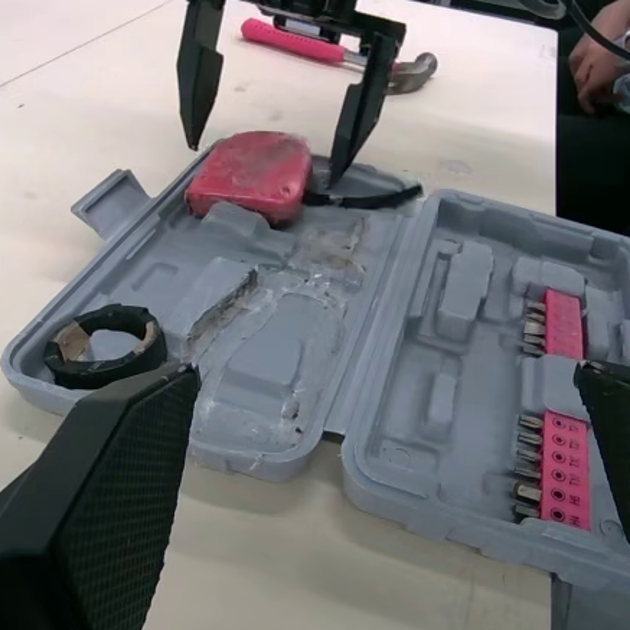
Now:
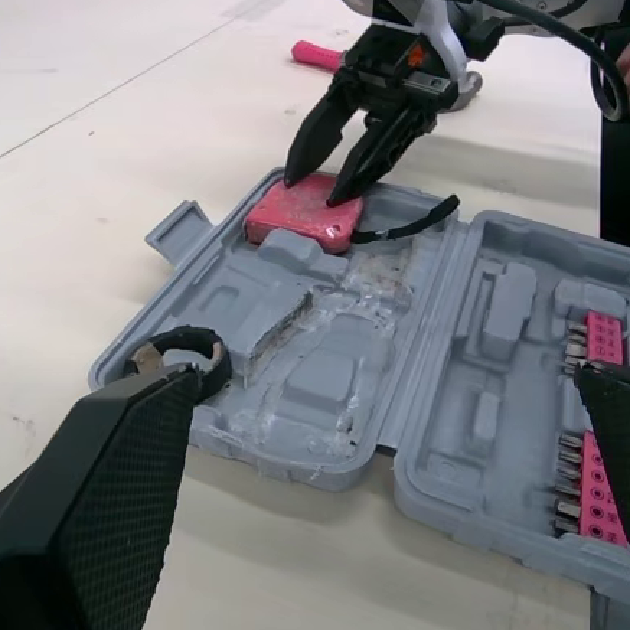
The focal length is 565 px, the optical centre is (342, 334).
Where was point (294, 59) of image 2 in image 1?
[244, 38]
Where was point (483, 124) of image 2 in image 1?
[437, 106]
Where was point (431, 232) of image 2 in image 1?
[384, 212]
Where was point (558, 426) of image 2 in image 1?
[517, 406]
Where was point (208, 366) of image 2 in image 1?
[139, 348]
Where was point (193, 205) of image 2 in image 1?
[127, 174]
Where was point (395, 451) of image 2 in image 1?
[343, 438]
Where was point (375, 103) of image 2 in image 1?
moved
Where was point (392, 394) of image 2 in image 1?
[341, 375]
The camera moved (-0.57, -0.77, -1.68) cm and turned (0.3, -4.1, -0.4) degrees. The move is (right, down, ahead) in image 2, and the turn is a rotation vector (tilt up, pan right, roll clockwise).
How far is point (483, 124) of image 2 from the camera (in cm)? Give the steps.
In image 1: (437, 106)
Lens distortion: small
Corrected for the turn = (437, 106) rotated by (-0.3, 4.1, 0.4) degrees = (481, 107)
Parallax in y = 107 − 124 = -17 px
Pixels from centre = 107 − 334 = -227 px
Depth = (focal length × move down − pixels from centre × move ahead) / parallax = (565 × (-0.77) − (-227) × (-1.68)) / (-17) = (-435.05 − 381.36) / (-17) = -816.41 / (-17) = 48.0 cm
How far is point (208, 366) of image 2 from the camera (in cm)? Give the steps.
In image 1: (139, 348)
Lens distortion: small
Corrected for the turn = (139, 348) rotated by (-0.3, 4.1, 0.4) degrees = (183, 349)
Parallax in x = 183 − 208 = -25 px
Pixels from centre = 183 − 342 = -159 px
Depth = (focal length × move right − pixels from centre × move ahead) / parallax = (565 × (-0.57) − (-159) × (-1.68)) / (-25) = (-322.05 − 267.12) / (-25) = -589.17 / (-25) = 23.6 cm
